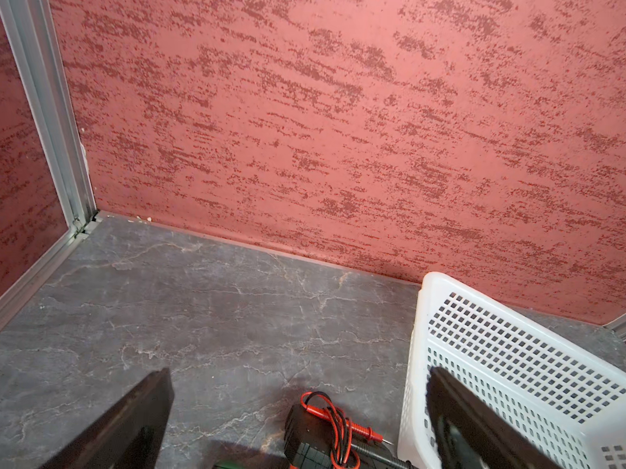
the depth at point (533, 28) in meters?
0.316 m
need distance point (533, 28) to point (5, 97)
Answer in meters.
0.615 m
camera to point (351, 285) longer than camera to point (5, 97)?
yes
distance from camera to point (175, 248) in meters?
0.421 m
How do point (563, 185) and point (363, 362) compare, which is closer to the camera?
point (363, 362)
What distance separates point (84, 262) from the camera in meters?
0.352 m
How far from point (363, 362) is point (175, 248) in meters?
0.338 m
